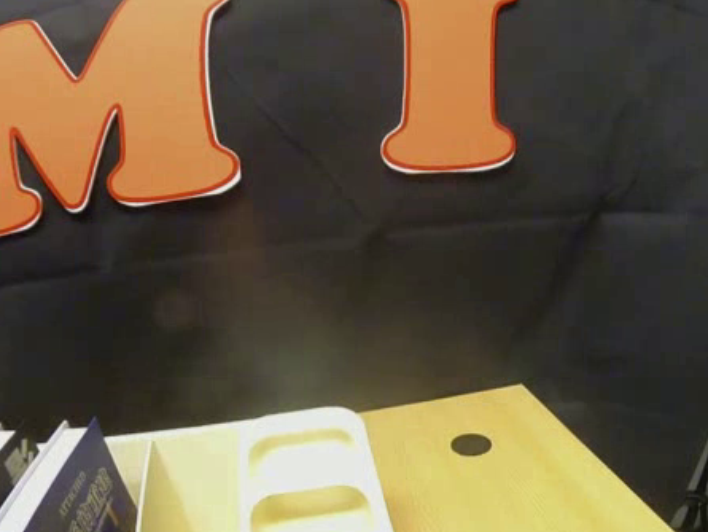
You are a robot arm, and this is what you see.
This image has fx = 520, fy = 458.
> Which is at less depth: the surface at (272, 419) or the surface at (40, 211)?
Pretty sure it's the surface at (272, 419).
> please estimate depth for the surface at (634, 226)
Depth: 64.4 cm.
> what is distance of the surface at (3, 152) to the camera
Maybe 48.3 cm.
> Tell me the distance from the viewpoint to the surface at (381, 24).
I'd estimate 51.4 cm.
